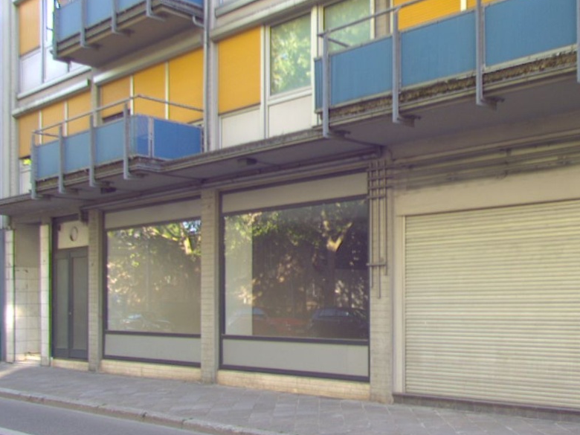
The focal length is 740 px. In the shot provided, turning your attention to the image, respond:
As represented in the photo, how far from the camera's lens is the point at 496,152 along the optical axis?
368 inches

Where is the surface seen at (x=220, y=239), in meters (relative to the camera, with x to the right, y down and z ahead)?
(-1.21, 0.38, 13.31)

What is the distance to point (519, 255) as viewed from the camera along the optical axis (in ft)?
29.5

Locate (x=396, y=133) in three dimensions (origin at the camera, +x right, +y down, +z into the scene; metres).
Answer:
(1.40, -1.05, 9.69)

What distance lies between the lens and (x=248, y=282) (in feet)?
44.9

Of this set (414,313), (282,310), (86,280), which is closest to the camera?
(414,313)

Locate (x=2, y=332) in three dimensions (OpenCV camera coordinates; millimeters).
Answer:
(-7230, 2875, 19322)

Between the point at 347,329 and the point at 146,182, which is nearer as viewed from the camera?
the point at 146,182

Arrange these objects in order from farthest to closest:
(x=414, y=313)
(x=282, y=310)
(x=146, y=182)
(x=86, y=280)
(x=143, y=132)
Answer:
(x=282, y=310)
(x=86, y=280)
(x=146, y=182)
(x=143, y=132)
(x=414, y=313)

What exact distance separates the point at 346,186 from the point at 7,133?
1167cm

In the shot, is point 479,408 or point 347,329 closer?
point 479,408

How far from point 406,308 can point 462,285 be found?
0.96 m

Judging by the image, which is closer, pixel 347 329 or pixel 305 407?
pixel 305 407

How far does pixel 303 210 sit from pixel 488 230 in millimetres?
3886

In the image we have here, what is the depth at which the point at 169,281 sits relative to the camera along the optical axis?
1733cm

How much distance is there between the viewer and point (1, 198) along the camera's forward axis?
19679 millimetres

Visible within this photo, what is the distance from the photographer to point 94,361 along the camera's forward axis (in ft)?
52.4

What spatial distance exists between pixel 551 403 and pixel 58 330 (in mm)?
12416

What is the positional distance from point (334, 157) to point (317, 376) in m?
3.27

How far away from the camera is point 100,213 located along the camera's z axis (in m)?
16.3

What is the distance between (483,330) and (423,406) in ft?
4.57

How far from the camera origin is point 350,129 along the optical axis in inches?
375

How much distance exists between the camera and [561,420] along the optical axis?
8.32m
